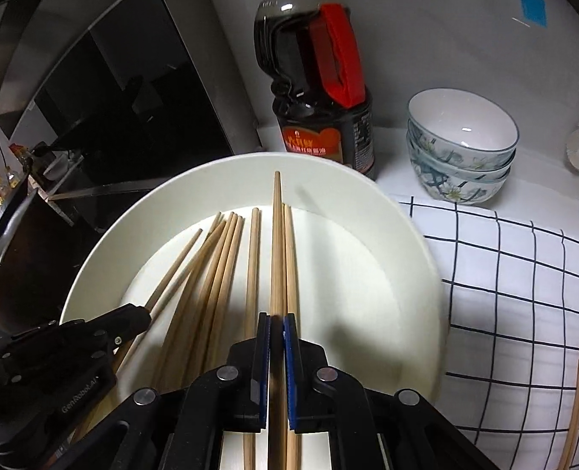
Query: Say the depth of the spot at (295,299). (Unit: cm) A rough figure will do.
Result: 19 centimetres.
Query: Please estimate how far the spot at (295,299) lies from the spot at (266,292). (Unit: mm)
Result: 25 millimetres.
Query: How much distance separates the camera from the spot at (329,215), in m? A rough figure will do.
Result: 0.23 metres.
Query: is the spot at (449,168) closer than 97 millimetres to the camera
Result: No.
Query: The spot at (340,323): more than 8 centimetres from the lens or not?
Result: Yes.
